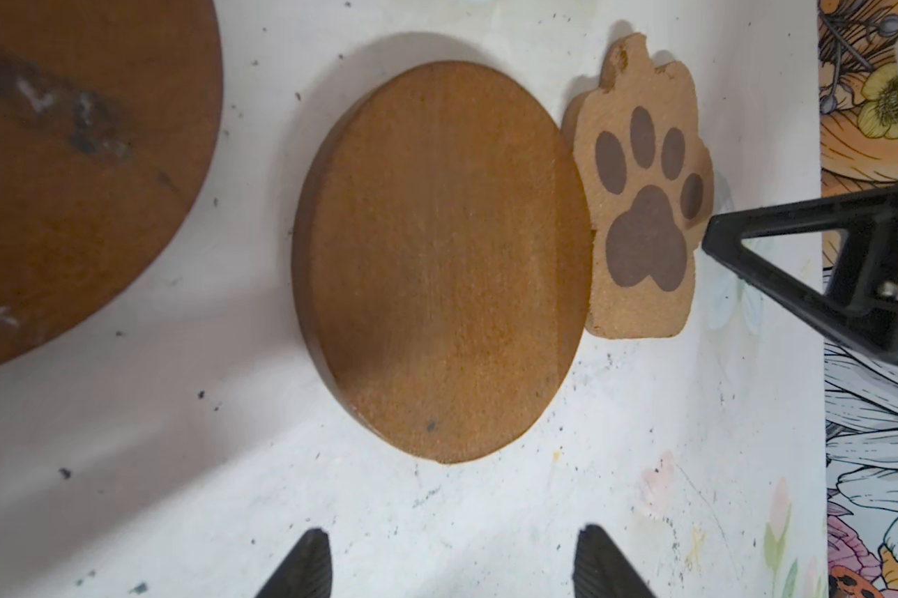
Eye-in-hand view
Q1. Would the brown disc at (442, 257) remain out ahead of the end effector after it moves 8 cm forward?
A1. no

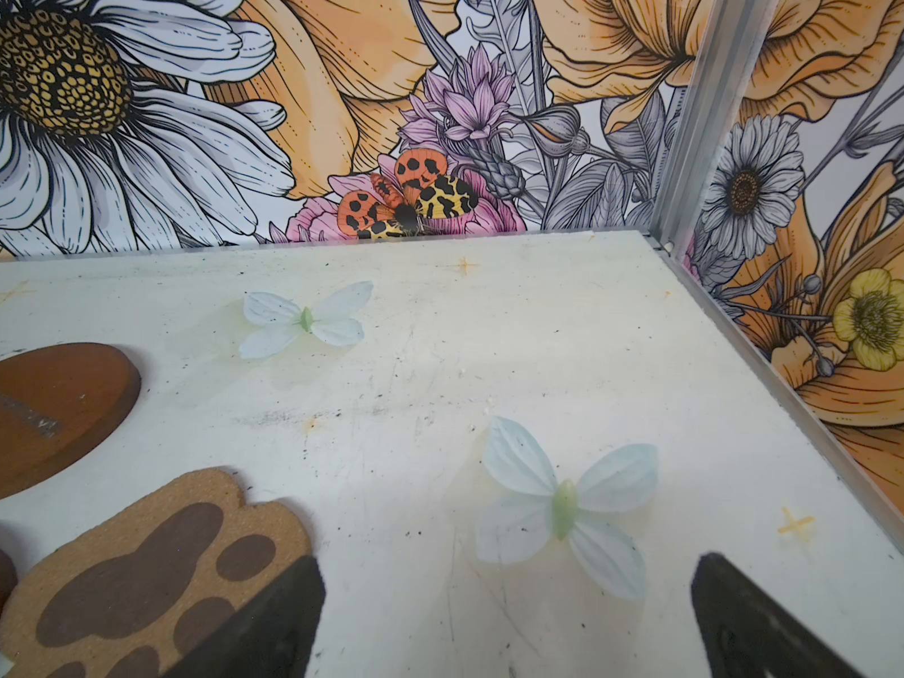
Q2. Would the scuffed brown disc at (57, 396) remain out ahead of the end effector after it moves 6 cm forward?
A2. yes

